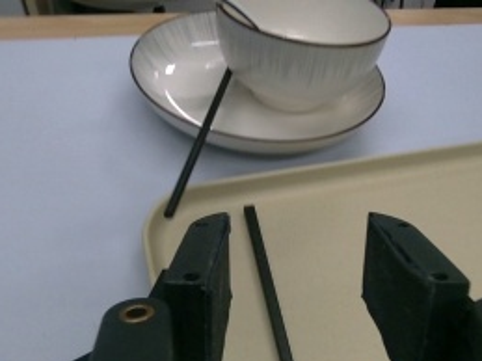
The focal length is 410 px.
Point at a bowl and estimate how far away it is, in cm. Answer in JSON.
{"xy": [302, 45], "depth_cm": 22.7}
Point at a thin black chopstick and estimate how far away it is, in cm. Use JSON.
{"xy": [252, 224], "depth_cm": 22.0}
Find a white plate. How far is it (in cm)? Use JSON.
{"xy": [179, 66], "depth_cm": 31.5}
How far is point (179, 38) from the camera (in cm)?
32.1
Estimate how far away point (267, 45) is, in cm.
23.1
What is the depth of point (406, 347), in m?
0.080
